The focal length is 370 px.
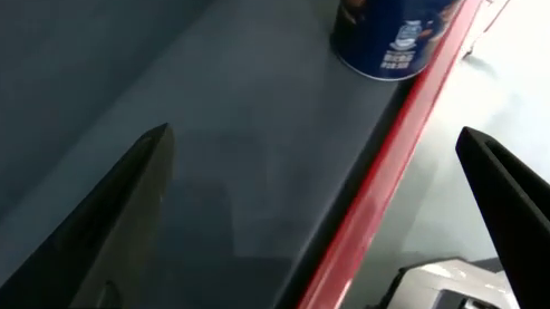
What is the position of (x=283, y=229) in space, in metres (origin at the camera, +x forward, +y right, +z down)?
(0.185, 0.005, 0.038)

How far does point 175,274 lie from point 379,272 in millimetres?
1014

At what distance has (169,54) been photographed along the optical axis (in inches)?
9.36

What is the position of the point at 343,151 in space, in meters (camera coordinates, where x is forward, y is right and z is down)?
(0.205, 0.039, -0.002)

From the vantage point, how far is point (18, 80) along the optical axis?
0.229 metres

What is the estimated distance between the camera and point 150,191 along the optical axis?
10.5 centimetres

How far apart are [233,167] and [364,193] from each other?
7.3 cm

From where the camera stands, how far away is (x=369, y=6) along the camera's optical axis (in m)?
0.193

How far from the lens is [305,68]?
9.13 inches

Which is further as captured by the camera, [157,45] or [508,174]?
[157,45]

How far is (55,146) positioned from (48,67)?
5.9 centimetres

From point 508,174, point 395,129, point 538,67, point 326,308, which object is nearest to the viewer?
point 508,174

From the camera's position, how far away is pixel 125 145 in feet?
0.683

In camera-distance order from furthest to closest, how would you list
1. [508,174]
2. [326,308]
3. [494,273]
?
[494,273]
[326,308]
[508,174]

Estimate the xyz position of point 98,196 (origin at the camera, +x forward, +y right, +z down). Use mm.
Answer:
(91, -43, 10)

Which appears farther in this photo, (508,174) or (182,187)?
(182,187)

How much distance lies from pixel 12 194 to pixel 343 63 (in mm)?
201

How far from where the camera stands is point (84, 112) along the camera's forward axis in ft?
0.716

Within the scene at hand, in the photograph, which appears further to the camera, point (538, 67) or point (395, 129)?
point (538, 67)

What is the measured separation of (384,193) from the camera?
0.217 metres

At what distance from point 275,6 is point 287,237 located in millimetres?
163

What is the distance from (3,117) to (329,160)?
0.189 meters

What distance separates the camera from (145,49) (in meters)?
0.240
